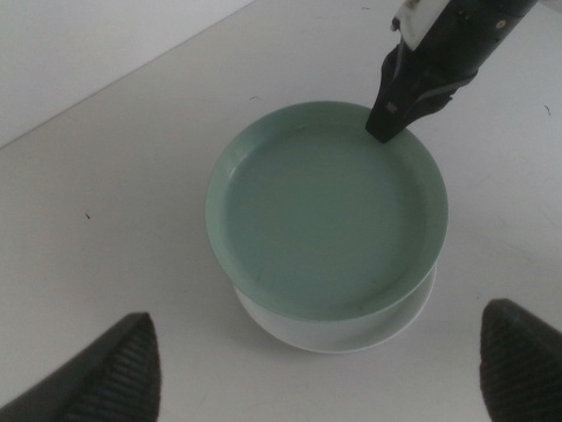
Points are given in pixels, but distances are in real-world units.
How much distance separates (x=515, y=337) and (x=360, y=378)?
0.361 metres

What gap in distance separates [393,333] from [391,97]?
0.200 meters

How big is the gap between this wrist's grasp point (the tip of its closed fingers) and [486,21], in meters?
0.264

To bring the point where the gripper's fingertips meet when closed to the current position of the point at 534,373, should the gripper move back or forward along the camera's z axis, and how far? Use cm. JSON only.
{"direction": "back", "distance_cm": 2.6}

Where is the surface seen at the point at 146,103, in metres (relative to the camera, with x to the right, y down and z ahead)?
(-0.160, -0.128, 0.643)

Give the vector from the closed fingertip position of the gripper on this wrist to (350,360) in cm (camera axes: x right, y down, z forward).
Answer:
(5.0, 9.6, 33.1)

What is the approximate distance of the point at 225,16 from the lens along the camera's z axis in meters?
0.737

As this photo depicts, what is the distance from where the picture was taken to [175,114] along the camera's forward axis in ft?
2.084

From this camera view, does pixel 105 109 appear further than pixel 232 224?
Yes

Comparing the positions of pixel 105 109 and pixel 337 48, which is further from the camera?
pixel 337 48

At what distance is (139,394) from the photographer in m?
0.107

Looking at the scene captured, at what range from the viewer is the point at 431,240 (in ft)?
1.264

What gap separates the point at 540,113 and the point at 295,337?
393 mm

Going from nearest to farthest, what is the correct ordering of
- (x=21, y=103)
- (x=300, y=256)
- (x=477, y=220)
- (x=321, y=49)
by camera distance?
(x=300, y=256)
(x=477, y=220)
(x=21, y=103)
(x=321, y=49)

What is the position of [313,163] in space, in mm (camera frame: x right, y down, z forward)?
(26, -39, 433)

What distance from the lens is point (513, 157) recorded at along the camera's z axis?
567 millimetres

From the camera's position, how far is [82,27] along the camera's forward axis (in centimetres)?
56.8

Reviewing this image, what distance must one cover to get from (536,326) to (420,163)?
323mm

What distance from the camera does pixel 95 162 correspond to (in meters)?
0.593

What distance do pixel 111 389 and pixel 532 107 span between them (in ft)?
2.058

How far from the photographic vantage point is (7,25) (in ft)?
1.683

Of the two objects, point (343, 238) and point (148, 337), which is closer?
point (148, 337)

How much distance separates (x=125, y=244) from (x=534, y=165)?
43.3 cm

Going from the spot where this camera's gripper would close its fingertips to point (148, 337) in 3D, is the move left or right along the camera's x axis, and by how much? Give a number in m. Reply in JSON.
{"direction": "left", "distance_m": 0.037}

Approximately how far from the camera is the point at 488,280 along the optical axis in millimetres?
484

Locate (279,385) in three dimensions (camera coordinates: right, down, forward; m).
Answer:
(-0.001, 0.145, 0.442)

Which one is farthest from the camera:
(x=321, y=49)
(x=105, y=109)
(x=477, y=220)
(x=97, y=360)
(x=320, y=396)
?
(x=321, y=49)
